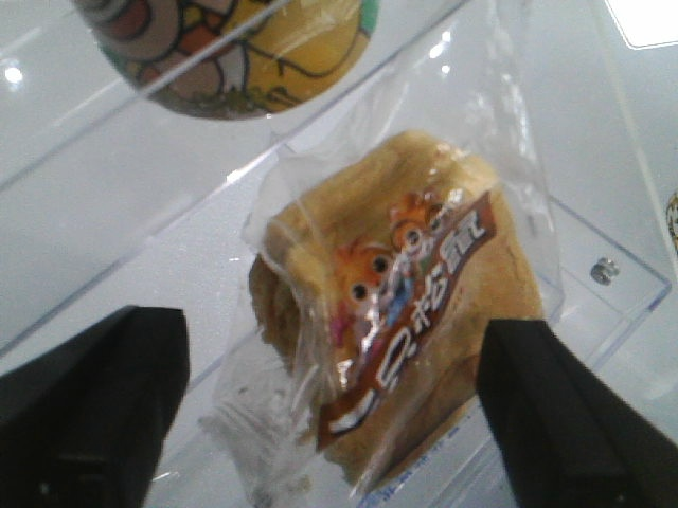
Checking: how far is the bread from my camera right now? [millimeters] A rough figure will do. Leave out the unit.
115
narrower than 51 millimeters, the bread? Reply YES or NO.
NO
